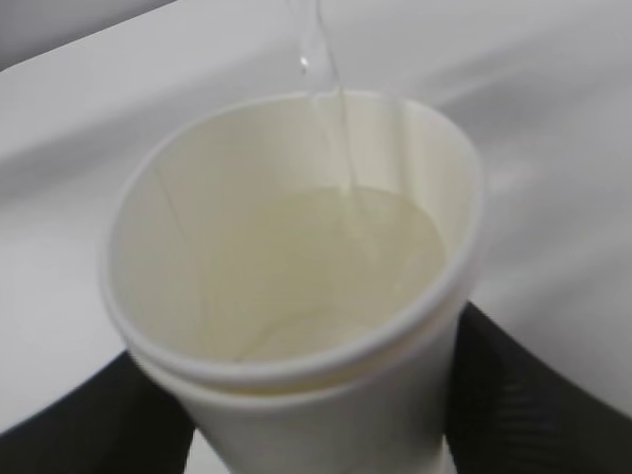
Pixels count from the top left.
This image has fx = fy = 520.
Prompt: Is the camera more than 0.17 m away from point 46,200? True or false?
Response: true

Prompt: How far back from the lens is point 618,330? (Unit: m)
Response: 0.196 m

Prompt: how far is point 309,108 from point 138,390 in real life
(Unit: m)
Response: 0.069 m

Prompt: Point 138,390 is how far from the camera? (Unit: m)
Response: 0.083 m

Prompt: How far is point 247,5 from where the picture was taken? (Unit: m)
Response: 0.540 m

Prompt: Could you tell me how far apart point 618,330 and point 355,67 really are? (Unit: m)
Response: 0.265 m

